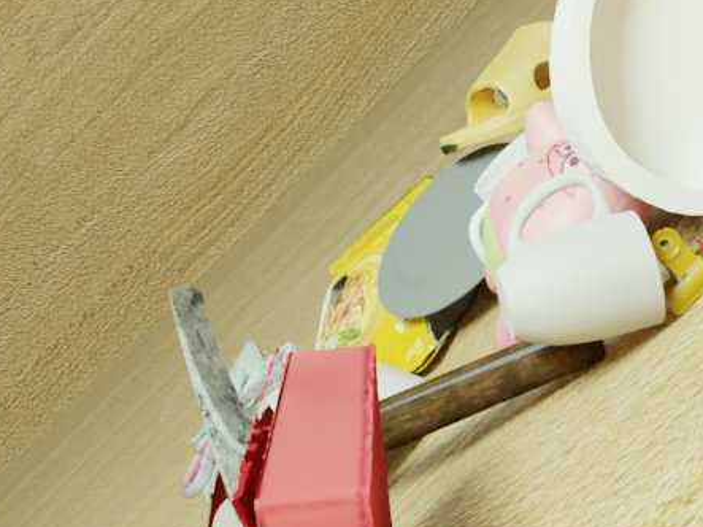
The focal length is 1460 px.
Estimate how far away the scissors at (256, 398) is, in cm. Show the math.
Opposite edges: (273, 349), (191, 498)
Physical size across the view ≈ 14.0 cm
Apparent size = √((273 − 191)² + (498 − 349)²) = 170 px
Depth = focal length × physical size / apparent size = 1460 × 14.0 / 170 = 120.2 cm
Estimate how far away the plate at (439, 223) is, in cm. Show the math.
Opposite edges: (504, 147), (395, 316)
Physical size across the view ≈ 17.0 cm
Apparent size = √((504 − 395)² + (316 − 147)²) = 201 px
Depth = focal length × physical size / apparent size = 1460 × 17.0 / 201 = 123.5 cm
